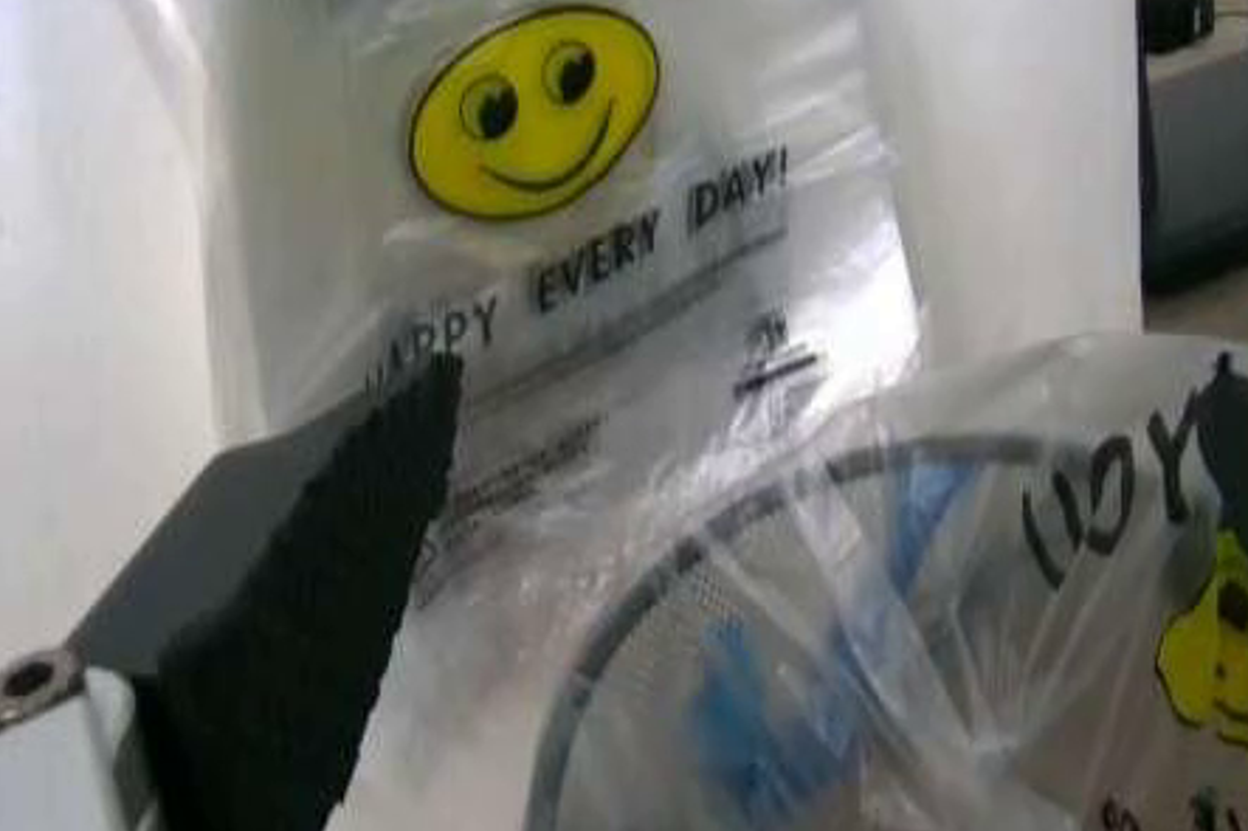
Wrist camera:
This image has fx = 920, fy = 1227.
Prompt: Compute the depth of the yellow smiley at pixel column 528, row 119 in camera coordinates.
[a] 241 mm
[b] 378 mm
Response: [b] 378 mm

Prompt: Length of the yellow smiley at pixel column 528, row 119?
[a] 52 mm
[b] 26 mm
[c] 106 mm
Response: [c] 106 mm

